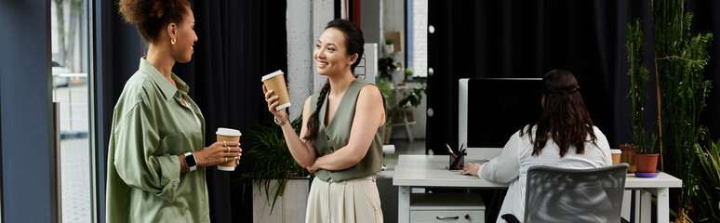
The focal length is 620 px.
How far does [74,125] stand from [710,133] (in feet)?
11.9

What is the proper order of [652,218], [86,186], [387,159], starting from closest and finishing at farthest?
[86,186]
[652,218]
[387,159]

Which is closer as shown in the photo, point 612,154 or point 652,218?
point 612,154

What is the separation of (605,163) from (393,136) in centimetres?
618

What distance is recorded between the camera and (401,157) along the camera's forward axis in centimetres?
364

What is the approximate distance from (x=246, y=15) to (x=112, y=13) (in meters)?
1.40

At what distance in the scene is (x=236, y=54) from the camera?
3447 mm

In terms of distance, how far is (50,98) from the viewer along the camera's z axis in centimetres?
196

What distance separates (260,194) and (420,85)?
5463 millimetres

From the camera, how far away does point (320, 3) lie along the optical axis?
13.0 feet

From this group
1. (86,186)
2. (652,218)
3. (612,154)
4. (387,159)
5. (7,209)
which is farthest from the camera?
(387,159)

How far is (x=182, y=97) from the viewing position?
168 cm

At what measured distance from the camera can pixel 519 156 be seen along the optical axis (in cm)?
266

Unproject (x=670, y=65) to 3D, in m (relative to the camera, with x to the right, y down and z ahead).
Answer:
(1.62, -0.24, 3.26)

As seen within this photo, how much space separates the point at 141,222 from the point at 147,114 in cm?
27

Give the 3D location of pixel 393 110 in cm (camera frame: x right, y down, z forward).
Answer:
(45, -2, 842)

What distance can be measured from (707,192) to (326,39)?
277 centimetres

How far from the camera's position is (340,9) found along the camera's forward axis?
408cm

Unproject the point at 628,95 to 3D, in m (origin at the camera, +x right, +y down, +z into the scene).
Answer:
(1.66, -0.10, 3.85)

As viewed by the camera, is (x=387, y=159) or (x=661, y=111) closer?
(x=661, y=111)

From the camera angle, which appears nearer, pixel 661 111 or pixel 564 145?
pixel 564 145

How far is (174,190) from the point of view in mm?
1515

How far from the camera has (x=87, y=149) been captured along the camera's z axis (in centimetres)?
231
